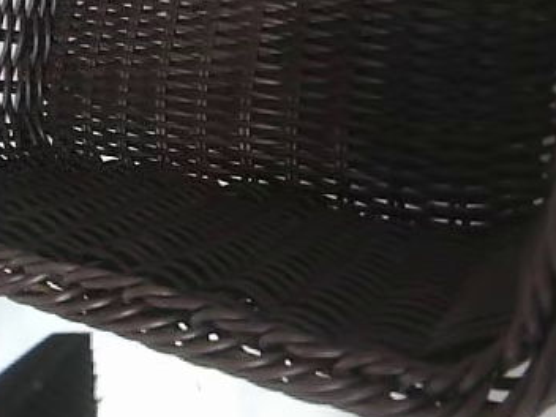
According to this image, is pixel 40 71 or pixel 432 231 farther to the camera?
pixel 40 71

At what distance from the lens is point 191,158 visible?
0.343 m

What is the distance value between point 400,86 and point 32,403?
0.729ft

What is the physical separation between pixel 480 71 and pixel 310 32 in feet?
0.240

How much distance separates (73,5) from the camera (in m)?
0.389

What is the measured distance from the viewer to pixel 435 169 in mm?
288

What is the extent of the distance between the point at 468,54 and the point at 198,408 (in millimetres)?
189

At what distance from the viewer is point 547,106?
269 millimetres

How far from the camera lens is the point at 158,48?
35.9 cm

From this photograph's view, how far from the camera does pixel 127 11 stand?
1.218 feet

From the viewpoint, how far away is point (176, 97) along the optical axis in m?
0.350

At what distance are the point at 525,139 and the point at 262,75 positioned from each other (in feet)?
0.366

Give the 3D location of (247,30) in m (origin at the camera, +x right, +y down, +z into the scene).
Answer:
(-0.013, -0.074, 0.335)

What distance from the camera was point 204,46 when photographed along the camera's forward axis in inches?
13.59

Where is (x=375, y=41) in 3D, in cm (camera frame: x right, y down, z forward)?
(3.7, -6.4, 30.5)

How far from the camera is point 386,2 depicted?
303 mm

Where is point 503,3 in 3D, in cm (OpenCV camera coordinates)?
(7.9, -7.2, 28.1)

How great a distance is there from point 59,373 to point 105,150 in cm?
26.9
